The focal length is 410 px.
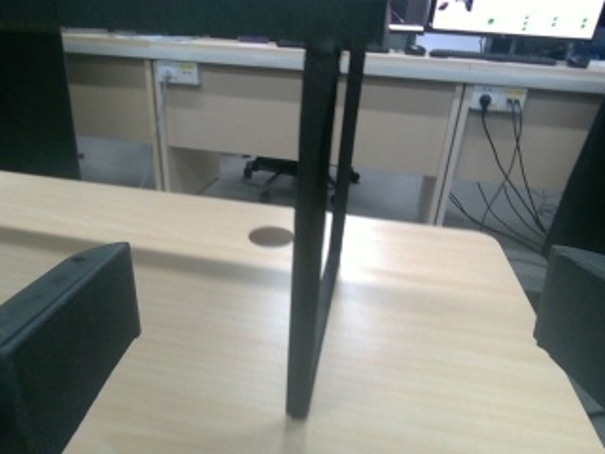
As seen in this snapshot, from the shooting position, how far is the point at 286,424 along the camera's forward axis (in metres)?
0.242

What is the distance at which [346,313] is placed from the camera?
1.128 feet

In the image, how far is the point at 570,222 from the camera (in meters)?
1.203

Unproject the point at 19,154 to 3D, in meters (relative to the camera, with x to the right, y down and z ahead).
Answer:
(-0.984, -0.254, 1.407)

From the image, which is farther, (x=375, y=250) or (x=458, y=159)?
(x=458, y=159)

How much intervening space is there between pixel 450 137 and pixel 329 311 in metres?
1.369

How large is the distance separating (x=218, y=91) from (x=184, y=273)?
56.63 inches

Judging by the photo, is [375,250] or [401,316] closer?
[401,316]

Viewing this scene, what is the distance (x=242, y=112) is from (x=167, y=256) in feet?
4.509

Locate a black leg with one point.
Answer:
(312, 235)

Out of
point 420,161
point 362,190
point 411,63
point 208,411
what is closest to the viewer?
point 208,411

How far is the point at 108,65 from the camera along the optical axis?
170.8 centimetres

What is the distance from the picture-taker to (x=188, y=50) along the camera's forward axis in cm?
159.6

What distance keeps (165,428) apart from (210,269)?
6.83 inches

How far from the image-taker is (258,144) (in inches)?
68.02

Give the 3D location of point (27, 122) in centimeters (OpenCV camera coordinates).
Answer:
(-92.0, -35.1, 135.2)

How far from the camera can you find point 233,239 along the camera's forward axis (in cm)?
44.7

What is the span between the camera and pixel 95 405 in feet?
0.801
